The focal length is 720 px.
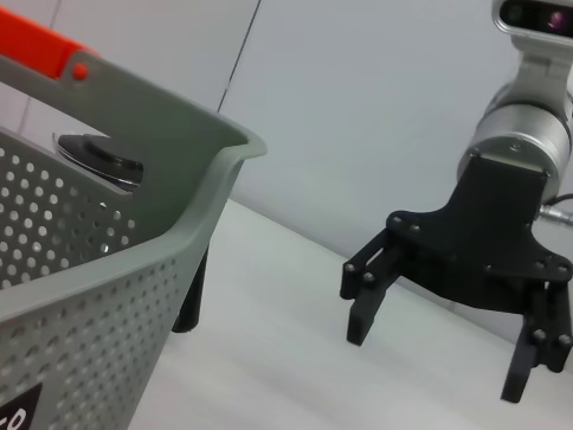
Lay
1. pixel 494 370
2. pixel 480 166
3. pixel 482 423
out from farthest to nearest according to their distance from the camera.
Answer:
pixel 494 370, pixel 482 423, pixel 480 166

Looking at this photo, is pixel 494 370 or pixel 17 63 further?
pixel 494 370

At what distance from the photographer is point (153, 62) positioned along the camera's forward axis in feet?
3.144

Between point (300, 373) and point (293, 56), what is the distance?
0.464 m

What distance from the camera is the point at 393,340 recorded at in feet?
2.325

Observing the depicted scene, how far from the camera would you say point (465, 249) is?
1.256 feet

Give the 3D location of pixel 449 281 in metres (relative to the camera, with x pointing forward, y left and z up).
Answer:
(0.389, -0.088, -0.036)

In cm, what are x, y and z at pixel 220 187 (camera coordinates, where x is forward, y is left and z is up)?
(29.6, 2.7, 1.1)

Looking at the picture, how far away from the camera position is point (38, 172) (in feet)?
1.355

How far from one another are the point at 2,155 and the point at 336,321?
374mm

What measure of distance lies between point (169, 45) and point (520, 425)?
0.623 meters

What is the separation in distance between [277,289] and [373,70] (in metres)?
0.312

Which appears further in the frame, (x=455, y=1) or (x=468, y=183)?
(x=455, y=1)

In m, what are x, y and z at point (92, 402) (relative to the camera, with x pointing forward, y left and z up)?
(0.292, 0.078, -0.075)

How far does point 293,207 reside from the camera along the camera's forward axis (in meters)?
0.931

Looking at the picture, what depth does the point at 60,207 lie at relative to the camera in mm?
409

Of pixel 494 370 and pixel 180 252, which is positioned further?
pixel 494 370

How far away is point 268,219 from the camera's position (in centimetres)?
92.5

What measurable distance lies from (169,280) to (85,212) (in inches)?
4.57

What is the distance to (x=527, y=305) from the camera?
0.372 m

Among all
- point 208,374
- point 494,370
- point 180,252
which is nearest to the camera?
point 180,252

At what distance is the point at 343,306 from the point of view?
74.3cm

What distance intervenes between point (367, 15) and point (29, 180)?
0.550 meters
